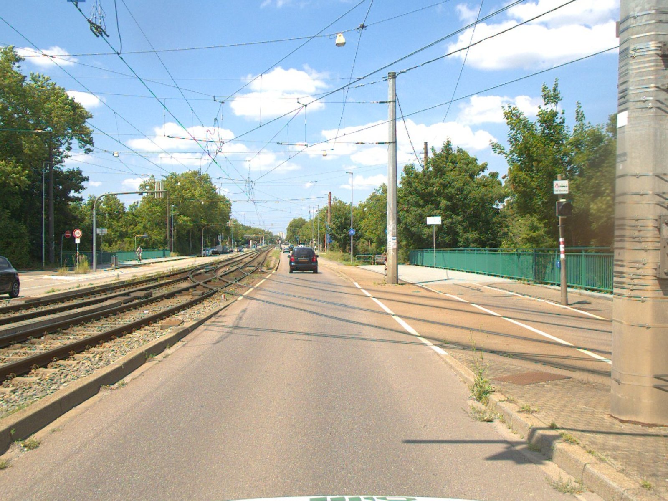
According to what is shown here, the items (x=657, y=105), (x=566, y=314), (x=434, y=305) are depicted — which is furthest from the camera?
(x=434, y=305)

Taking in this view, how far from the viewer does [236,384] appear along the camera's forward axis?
760 centimetres

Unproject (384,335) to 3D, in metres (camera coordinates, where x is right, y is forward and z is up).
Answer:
(0.89, 12.01, -1.43)

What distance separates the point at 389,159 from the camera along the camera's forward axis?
2851 centimetres

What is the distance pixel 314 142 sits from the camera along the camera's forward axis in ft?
90.8

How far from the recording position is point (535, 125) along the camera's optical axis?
86.4ft

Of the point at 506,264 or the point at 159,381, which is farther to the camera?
the point at 506,264

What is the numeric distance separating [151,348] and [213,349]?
3.40 feet

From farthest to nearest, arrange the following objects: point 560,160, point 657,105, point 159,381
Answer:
point 560,160, point 159,381, point 657,105

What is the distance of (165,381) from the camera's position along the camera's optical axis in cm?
764

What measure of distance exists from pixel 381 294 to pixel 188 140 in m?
10.1

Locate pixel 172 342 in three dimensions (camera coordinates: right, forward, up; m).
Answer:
(-2.56, 10.67, -1.40)

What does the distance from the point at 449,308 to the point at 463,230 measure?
38.1m

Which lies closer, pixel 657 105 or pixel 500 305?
pixel 657 105

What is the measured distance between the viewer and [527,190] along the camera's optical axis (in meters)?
25.6

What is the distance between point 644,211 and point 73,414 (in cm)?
532

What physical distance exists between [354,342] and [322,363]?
2.36 meters

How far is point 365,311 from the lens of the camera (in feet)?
54.2

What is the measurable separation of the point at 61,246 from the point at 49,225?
19.8 ft

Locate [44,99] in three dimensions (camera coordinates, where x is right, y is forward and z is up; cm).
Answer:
(-2438, 5639, 1211)

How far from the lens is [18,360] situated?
975cm

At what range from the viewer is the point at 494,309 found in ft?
55.6

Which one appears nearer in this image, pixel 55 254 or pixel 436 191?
pixel 436 191
